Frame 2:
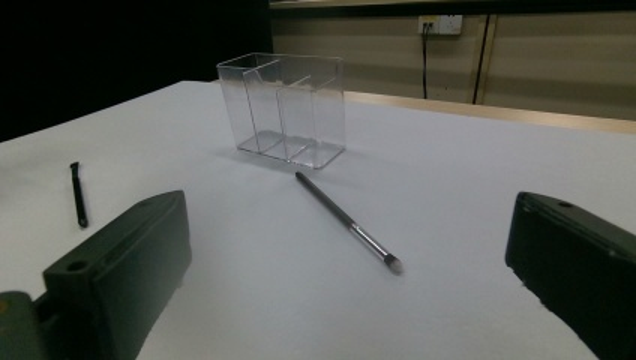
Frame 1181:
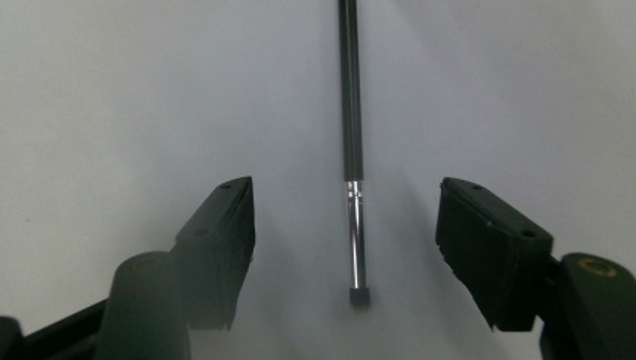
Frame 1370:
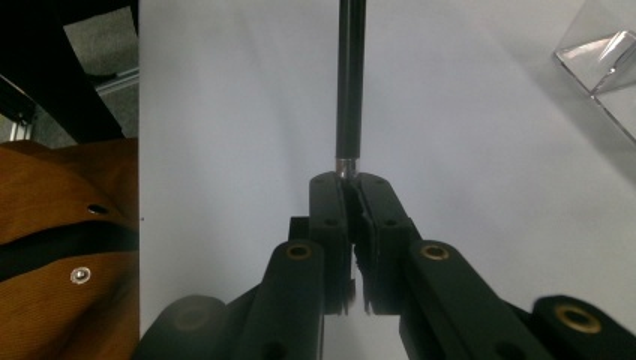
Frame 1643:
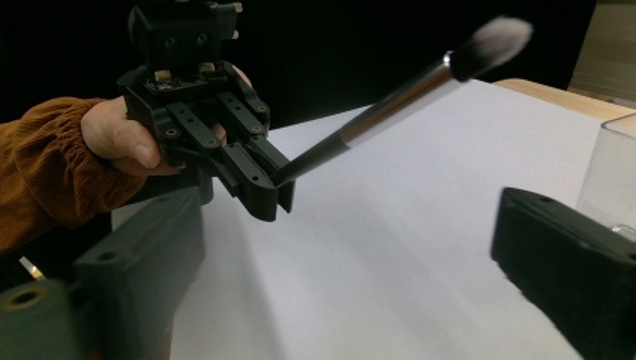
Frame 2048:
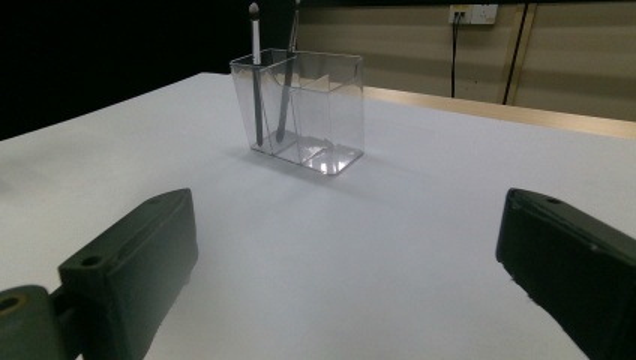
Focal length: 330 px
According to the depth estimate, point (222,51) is 111.2 cm from the camera.
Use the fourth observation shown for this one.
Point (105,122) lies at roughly 22.1 cm from the camera.
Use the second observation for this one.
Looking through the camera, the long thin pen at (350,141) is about 12.5 cm away.
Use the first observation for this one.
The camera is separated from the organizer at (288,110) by 31.8 cm.
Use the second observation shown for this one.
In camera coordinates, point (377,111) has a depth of 12.8 cm.
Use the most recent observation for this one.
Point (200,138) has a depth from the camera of 42.3 cm.
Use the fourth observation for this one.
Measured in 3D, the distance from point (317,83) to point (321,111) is 7.5 cm.
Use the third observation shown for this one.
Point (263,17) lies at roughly 29.0 cm from the camera.
